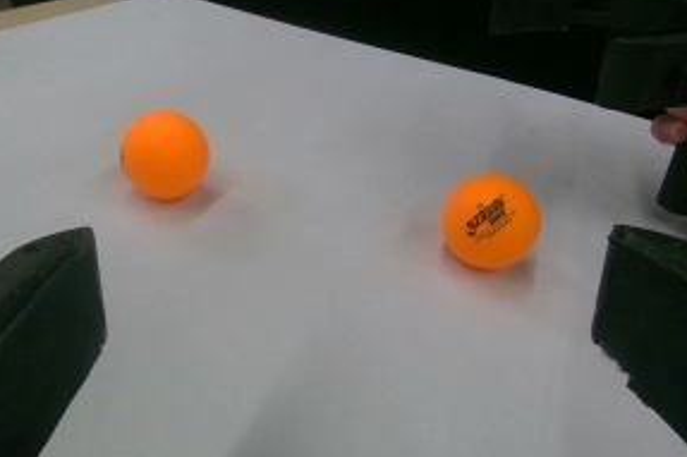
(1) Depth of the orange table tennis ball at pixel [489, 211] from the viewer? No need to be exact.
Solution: approximately 0.20 metres
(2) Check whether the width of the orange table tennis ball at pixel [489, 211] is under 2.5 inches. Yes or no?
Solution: yes
